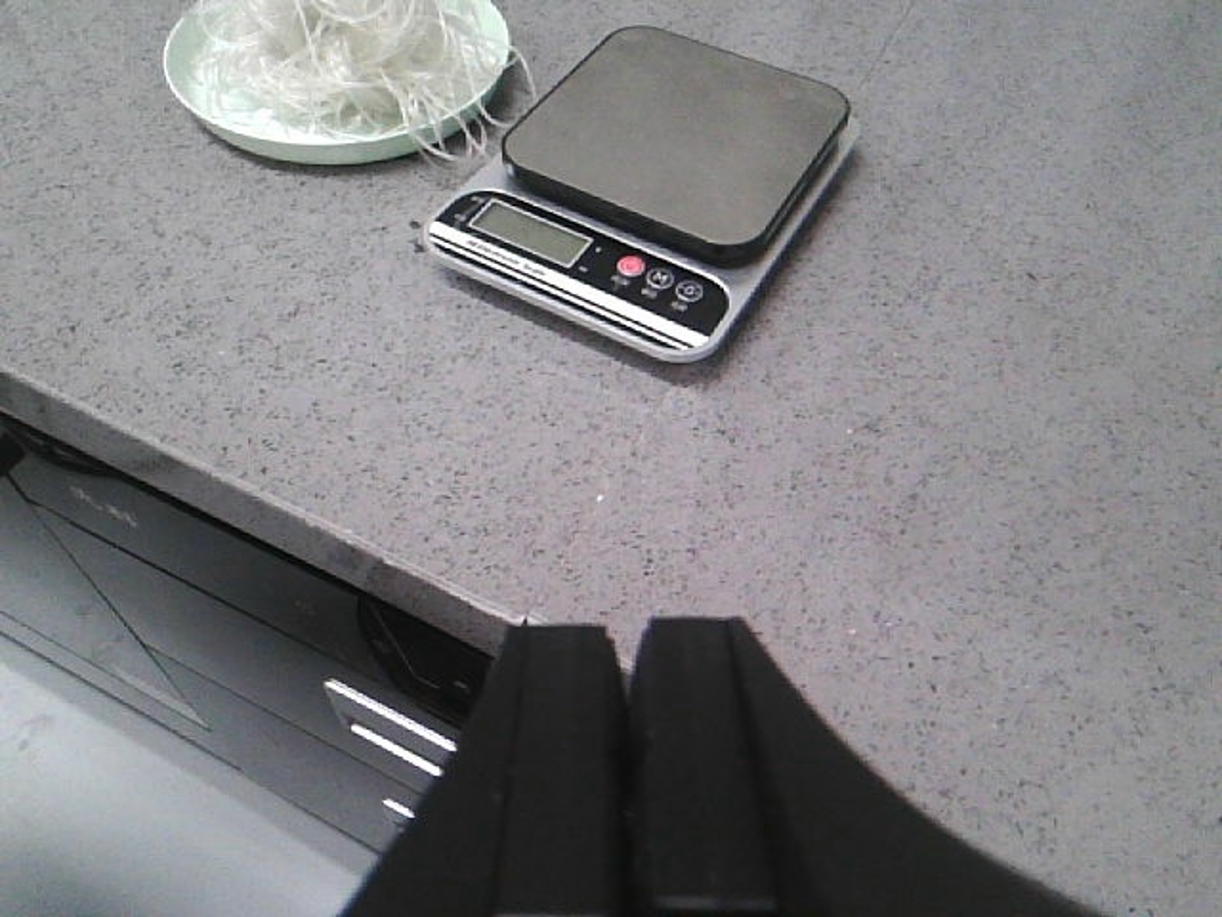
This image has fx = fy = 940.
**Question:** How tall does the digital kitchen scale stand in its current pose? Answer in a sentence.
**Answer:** It's 38 millimeters tall.

